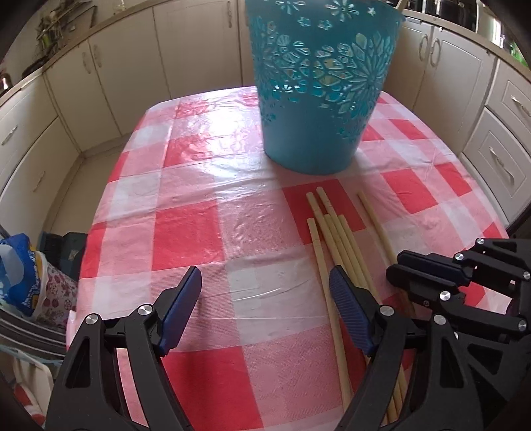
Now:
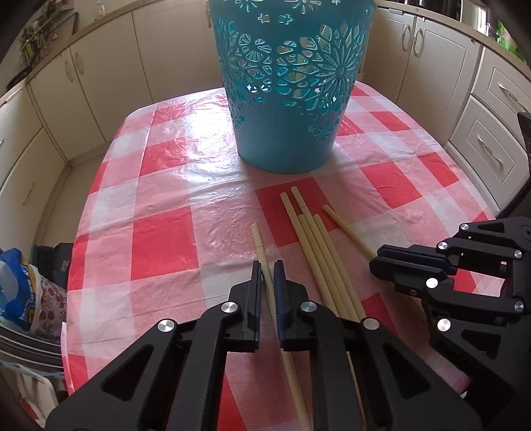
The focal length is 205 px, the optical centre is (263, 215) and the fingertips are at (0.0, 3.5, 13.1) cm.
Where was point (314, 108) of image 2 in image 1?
[345, 112]
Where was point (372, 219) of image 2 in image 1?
[392, 222]
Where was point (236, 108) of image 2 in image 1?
[267, 106]
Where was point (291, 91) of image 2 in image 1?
[325, 94]
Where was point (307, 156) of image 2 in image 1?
[333, 158]
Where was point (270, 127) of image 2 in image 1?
[302, 127]
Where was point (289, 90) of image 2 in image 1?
[323, 93]
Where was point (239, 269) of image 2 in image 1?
[266, 265]
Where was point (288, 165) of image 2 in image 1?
[313, 165]
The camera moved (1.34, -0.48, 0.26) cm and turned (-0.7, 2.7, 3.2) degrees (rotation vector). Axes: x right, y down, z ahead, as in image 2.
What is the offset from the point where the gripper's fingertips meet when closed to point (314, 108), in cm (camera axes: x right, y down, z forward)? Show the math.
In image 1: (345, 112)
Lens distortion: too large to triangulate
Depth ≈ 12.8 cm
Right of the camera ≈ 3.6 cm
Down from the camera ≈ -7.6 cm
From the fingertips = (right, down, depth) - fingertips = (3.6, -7.6, 12.8) - (0.0, 3.5, 13.1) = (3.6, -11.1, -0.3) cm
If I closed now, would that point be between the fingertips? no
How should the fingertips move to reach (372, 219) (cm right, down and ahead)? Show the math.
In image 1: (392, 222)
Lens distortion: too large to triangulate
Depth ≈ 15.7 cm
Right of the camera ≈ 9.2 cm
Down from the camera ≈ 0.3 cm
From the fingertips = (right, down, depth) - fingertips = (9.2, 0.3, 15.7) - (0.0, 3.5, 13.1) = (9.2, -3.2, 2.6) cm
If I closed now, would that point be between the fingertips? no
